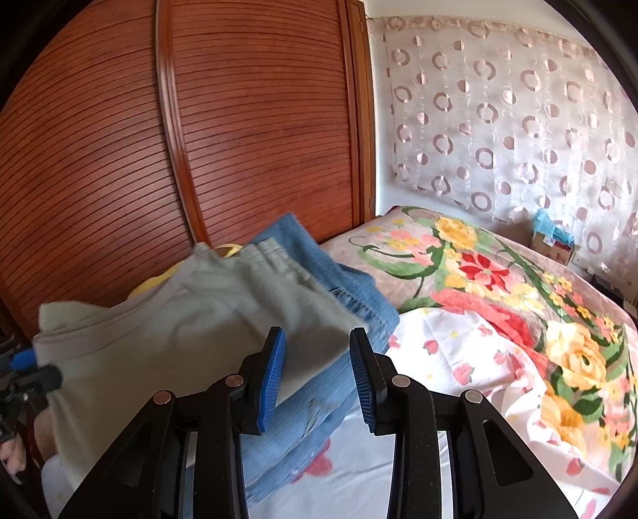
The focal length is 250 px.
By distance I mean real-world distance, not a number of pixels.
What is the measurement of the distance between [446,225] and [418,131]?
3.173 feet

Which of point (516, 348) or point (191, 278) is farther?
point (516, 348)

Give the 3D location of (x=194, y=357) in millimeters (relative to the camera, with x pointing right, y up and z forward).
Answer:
(-76, -51, 139)

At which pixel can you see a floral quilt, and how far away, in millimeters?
(479, 280), 660 millimeters

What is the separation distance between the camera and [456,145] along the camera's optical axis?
4.223 feet

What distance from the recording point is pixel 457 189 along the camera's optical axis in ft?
4.73

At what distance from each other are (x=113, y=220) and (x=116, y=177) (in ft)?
0.38

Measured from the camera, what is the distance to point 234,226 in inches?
29.52

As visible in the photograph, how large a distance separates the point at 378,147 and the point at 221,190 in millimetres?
1553

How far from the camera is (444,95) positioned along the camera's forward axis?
1143 millimetres

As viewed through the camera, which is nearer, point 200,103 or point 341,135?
point 200,103

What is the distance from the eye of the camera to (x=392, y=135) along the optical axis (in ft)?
5.29

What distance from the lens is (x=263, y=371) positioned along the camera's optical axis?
80 mm

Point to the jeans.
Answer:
[319, 391]

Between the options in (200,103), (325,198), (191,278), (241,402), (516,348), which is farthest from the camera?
(325,198)

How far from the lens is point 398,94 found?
137.9 cm

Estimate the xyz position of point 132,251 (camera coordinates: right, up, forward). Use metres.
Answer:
(-0.518, 0.071, 0.566)

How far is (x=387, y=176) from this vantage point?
6.039 feet

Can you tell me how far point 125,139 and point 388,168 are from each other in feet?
5.93
